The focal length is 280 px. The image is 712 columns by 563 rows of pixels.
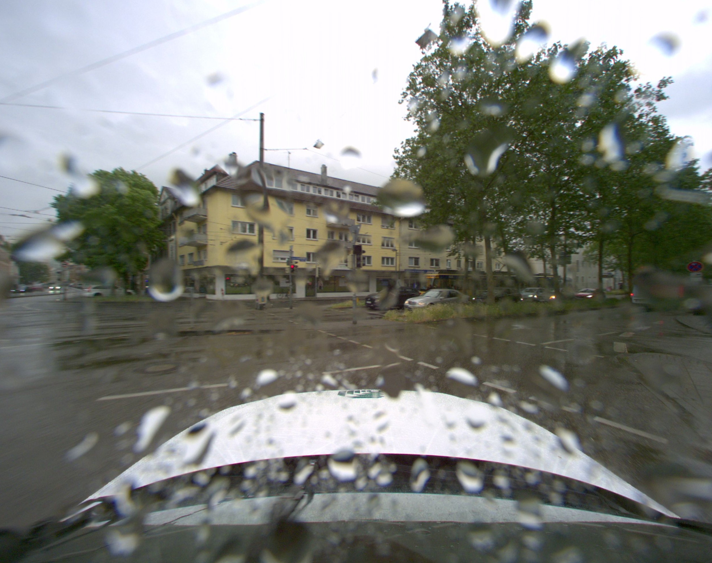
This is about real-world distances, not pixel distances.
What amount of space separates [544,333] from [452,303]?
5667 millimetres

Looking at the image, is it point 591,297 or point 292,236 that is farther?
point 292,236

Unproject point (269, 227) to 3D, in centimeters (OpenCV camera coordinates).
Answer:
(-955, -589, 3071)

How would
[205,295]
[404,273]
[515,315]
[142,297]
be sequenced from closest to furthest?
1. [515,315]
2. [142,297]
3. [205,295]
4. [404,273]

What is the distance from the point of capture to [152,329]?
26.7 ft

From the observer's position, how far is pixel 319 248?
1330 inches

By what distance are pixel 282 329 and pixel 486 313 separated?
9.96 metres

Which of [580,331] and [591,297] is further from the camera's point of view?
[591,297]

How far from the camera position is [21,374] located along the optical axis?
4.59m

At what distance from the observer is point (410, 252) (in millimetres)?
41414

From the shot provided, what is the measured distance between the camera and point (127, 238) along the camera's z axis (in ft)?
91.6

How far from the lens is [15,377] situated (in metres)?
4.49

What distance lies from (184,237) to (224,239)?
603cm

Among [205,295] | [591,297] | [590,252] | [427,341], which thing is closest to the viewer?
[427,341]

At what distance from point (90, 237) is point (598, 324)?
45.4 metres

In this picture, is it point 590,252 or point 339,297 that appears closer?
point 339,297

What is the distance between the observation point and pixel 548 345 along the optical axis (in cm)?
745

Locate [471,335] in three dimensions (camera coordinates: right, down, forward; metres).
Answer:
(3.56, 1.67, 8.59)

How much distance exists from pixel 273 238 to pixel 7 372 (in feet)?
89.6

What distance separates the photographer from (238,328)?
29.8ft

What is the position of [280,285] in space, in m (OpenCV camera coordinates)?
(-8.51, 0.41, 31.36)

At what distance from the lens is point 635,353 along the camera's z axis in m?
6.26

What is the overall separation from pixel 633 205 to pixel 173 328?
33161mm
